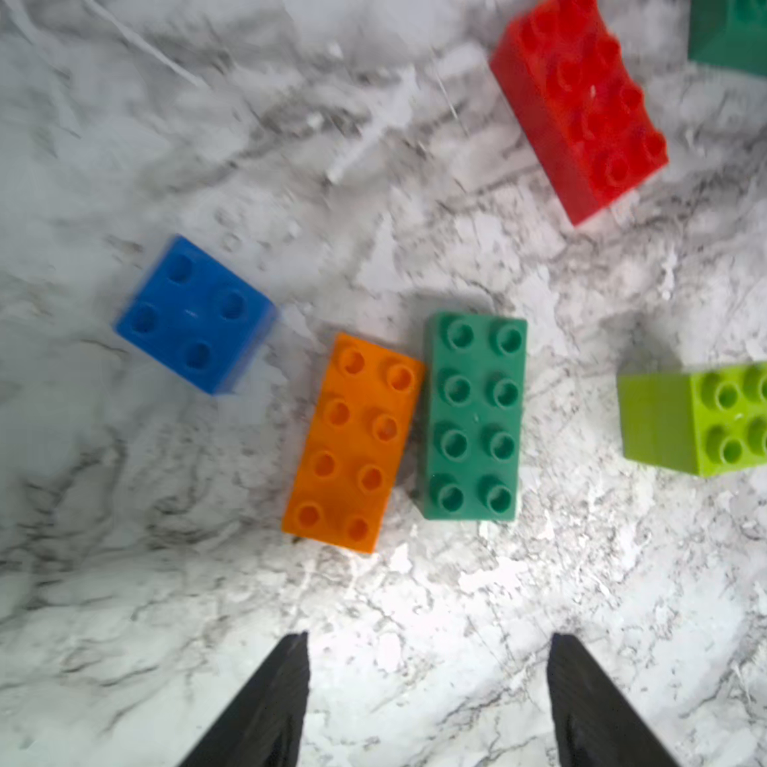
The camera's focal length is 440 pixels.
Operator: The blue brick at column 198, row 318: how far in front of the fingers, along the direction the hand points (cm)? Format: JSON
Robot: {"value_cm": 5.7}
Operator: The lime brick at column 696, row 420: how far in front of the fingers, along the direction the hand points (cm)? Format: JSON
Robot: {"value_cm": 5.8}
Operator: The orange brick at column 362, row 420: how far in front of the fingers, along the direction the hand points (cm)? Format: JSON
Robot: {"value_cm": 6.3}
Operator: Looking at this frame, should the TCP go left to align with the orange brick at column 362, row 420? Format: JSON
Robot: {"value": true}
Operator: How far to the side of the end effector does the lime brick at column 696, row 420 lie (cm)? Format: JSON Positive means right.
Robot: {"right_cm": 8.4}
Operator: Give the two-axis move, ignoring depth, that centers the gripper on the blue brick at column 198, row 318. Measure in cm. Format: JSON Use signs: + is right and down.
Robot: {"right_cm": -6.2, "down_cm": -5.3}
